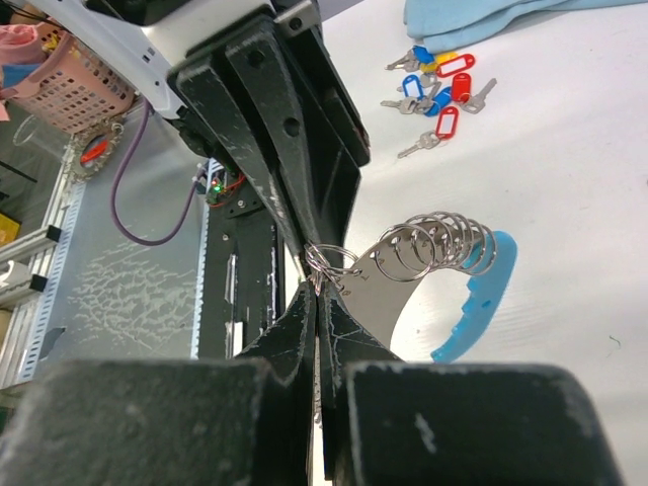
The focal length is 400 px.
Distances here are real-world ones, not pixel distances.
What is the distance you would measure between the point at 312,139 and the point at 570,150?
1.052ft

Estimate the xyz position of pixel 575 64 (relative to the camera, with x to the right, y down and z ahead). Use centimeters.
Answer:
(27.7, -19.8, 43.0)

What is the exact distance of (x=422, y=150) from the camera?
18.73 inches

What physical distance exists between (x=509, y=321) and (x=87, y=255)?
693 mm

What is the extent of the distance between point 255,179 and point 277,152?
0.018 meters

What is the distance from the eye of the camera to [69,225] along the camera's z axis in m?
0.783

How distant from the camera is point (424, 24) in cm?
53.7

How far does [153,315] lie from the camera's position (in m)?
0.564

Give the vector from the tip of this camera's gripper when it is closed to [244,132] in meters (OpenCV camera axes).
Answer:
(-0.035, -0.070, 0.036)

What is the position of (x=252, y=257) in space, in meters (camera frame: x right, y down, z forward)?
(-0.094, 0.018, 0.523)

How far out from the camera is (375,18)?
619 mm

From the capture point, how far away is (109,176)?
2.592 feet

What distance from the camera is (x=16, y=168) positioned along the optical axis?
10.308 ft

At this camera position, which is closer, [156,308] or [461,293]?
[461,293]

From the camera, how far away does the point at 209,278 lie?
0.544m

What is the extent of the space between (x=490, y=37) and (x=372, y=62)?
0.163 meters

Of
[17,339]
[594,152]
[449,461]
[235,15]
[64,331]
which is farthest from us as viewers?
[17,339]

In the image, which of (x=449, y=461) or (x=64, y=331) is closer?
(x=449, y=461)

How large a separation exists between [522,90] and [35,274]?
84.1 cm

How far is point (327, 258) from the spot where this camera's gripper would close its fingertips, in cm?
4.3

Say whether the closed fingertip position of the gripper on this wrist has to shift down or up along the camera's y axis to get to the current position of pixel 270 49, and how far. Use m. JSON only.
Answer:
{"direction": "up", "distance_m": 0.099}

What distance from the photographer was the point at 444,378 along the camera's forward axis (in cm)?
3.4

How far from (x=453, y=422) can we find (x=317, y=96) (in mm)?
192

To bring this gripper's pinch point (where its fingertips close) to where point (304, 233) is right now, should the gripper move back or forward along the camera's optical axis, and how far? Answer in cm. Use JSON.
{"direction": "forward", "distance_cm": 4.2}

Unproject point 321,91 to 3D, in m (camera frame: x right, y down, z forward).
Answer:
(-0.001, -0.080, 0.206)

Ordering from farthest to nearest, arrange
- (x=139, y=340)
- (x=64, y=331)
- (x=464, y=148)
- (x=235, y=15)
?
(x=64, y=331), (x=139, y=340), (x=464, y=148), (x=235, y=15)

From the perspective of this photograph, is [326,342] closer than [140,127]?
Yes
